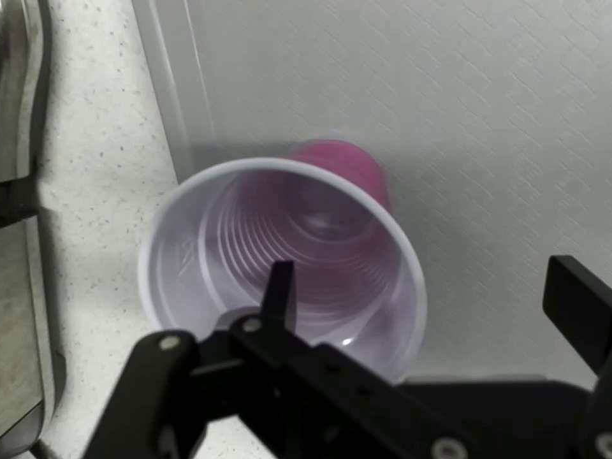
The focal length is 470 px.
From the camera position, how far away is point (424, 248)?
25.3 cm

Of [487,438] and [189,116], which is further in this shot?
[189,116]

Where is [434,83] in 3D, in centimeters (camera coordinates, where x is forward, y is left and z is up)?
(22.3, -6.2, 7.0)

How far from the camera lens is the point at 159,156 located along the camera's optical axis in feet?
0.880

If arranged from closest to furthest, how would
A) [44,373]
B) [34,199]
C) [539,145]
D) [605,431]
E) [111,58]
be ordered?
[605,431]
[539,145]
[111,58]
[34,199]
[44,373]

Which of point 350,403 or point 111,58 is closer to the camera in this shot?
point 350,403

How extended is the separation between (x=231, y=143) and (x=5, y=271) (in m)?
0.145

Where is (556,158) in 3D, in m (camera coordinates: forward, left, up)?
(0.222, -0.122, 0.035)

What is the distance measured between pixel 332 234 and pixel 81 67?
0.163 meters

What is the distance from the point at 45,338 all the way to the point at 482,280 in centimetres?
27.3

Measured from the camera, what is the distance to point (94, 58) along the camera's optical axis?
0.255 metres

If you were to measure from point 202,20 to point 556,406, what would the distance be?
22.5 cm

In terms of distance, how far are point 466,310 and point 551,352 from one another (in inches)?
2.12

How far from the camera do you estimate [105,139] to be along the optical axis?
27.2 centimetres

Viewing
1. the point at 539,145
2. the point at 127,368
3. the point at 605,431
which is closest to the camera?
the point at 605,431

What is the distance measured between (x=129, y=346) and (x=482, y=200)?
24.6cm

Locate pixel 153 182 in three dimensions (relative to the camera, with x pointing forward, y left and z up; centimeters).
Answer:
(27.5, 8.7, 2.7)

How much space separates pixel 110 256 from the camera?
300 mm

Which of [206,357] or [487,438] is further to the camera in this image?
[206,357]

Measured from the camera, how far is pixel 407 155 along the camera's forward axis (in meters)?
0.237

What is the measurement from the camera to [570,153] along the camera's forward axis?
0.721 feet

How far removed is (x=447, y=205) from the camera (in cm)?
24.2

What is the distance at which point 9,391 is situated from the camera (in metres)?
0.290
